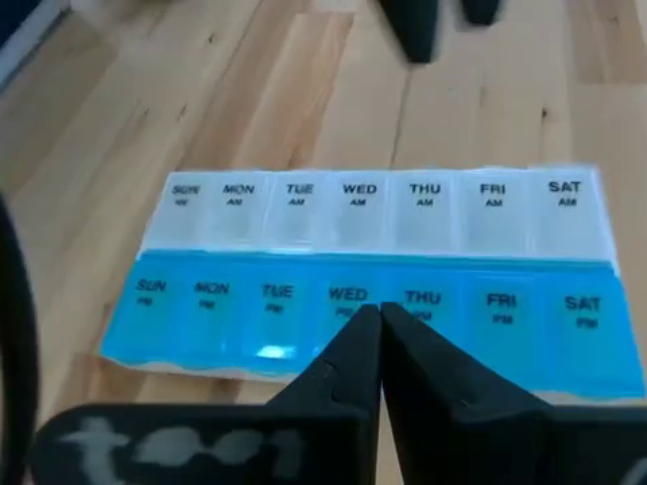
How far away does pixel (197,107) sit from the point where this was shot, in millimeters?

286 mm.

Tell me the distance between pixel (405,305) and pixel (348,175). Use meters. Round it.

0.06 m.

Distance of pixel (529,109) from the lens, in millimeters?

235 mm.

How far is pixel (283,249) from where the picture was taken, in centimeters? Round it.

17 cm.

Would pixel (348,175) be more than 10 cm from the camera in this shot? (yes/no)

Yes.

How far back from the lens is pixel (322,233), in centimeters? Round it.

17 cm.

